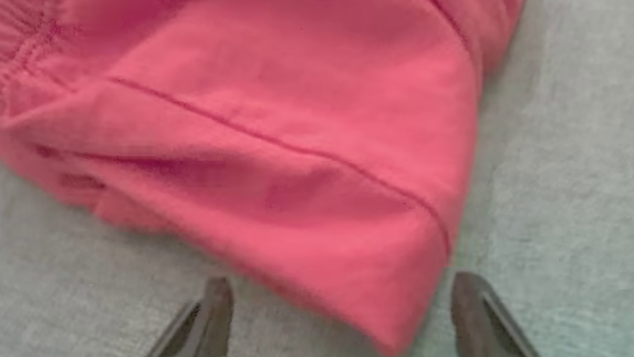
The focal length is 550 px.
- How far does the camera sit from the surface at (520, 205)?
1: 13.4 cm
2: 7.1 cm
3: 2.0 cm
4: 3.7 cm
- 1
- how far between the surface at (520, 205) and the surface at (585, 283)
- 2.5 cm
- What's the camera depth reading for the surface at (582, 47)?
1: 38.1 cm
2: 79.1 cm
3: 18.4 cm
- 3
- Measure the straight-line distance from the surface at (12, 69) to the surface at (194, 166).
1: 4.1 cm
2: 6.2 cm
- 2
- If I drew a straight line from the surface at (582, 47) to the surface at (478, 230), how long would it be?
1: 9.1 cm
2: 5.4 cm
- 1
